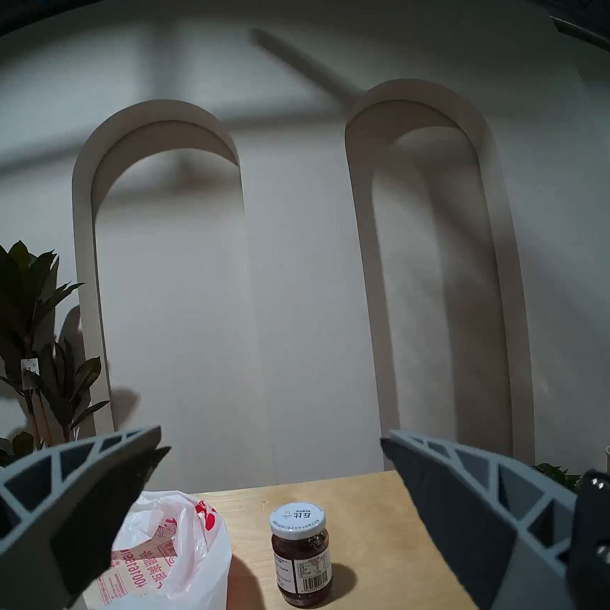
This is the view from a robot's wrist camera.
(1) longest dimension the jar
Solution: About 4.1 inches
